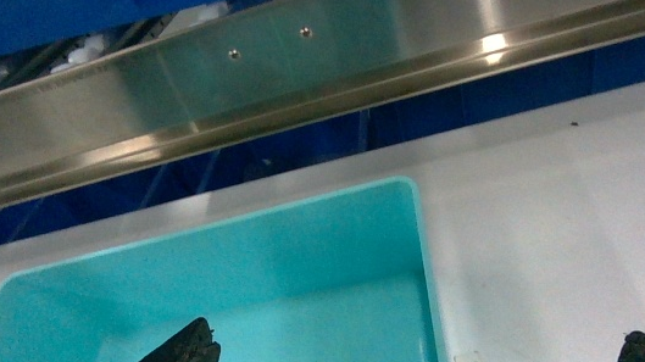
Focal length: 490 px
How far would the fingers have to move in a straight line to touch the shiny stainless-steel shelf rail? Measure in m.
0.300 m
